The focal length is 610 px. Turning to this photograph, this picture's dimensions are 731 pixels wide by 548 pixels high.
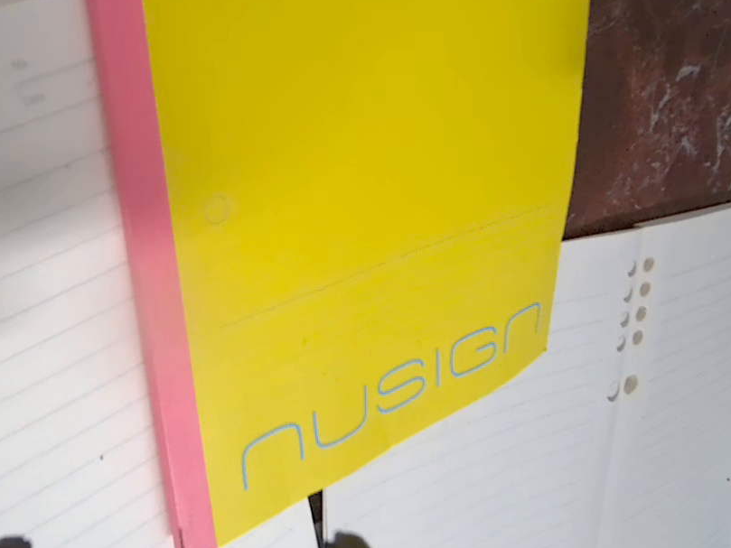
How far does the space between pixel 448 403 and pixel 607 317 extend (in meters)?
0.09

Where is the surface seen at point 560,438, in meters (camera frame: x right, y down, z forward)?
(0.070, 0.059, 0.277)

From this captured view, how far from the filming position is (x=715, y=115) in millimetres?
294

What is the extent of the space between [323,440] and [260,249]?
6.0 cm

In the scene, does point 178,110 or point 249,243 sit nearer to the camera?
point 178,110

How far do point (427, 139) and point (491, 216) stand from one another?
0.04 m

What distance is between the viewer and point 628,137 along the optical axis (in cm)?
25.9

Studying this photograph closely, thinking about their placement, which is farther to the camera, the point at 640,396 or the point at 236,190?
the point at 640,396

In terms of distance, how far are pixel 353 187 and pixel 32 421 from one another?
94 millimetres

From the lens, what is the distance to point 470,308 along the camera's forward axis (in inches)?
8.13

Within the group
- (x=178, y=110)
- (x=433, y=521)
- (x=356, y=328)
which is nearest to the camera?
(x=178, y=110)

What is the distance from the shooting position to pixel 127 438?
0.14 meters

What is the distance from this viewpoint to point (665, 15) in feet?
0.82

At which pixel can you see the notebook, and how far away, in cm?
(350, 60), 14.8 cm

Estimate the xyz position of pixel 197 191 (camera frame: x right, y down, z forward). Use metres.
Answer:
(-0.037, -0.017, 0.129)

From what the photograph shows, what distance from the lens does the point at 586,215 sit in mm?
255

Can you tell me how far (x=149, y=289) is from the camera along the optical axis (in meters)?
0.13

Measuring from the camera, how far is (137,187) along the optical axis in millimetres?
120
